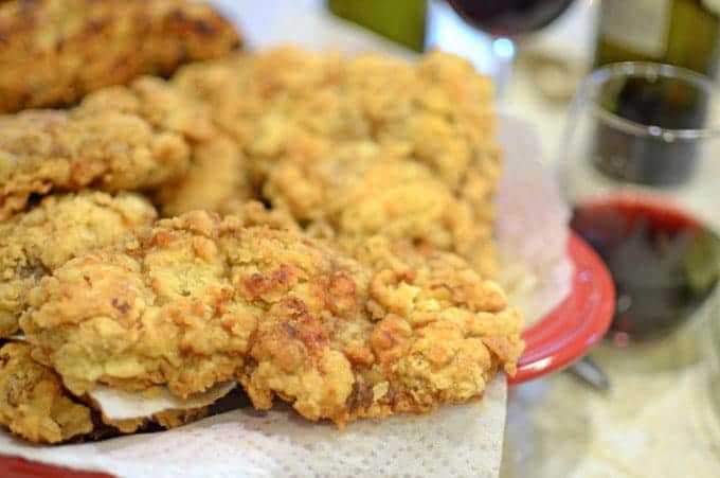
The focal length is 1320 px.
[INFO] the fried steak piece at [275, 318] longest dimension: 0.155 meters
